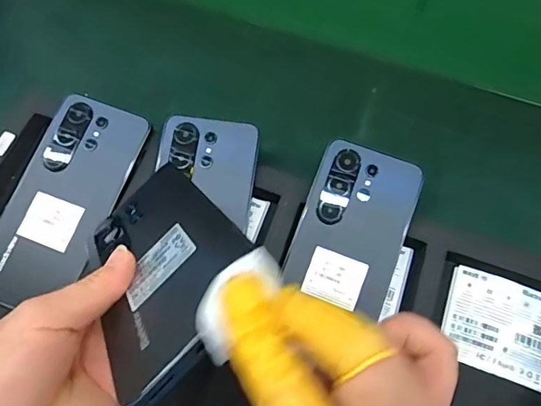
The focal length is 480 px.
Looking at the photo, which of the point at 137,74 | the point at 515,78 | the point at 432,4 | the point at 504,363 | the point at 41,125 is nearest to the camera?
the point at 504,363

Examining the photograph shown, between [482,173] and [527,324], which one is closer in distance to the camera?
[527,324]

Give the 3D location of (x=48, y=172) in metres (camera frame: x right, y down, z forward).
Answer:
(-0.174, -0.024, 0.379)

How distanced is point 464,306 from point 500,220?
81 millimetres

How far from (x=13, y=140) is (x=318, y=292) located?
27.3 centimetres

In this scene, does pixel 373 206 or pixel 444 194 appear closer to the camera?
pixel 373 206

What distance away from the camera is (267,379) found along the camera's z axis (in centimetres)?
15.8

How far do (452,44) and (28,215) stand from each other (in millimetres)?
624

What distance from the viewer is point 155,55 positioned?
453 millimetres

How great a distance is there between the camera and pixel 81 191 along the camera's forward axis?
14.80 inches

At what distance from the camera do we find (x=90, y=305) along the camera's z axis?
8.71 inches

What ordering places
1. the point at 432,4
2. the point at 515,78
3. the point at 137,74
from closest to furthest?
the point at 137,74 → the point at 515,78 → the point at 432,4

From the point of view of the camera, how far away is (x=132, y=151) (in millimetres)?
381

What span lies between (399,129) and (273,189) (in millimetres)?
136

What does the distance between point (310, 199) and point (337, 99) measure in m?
0.12

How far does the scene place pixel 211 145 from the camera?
14.91 inches

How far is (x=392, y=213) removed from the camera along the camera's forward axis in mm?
357

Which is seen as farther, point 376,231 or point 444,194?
point 444,194

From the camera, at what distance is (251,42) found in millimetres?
449

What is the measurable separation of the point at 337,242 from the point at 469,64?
475mm

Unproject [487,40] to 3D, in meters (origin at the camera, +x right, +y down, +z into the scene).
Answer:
(0.316, -0.237, 0.683)

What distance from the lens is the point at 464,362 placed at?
0.35 metres

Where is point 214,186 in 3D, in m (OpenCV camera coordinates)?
(-0.043, -0.013, 0.372)
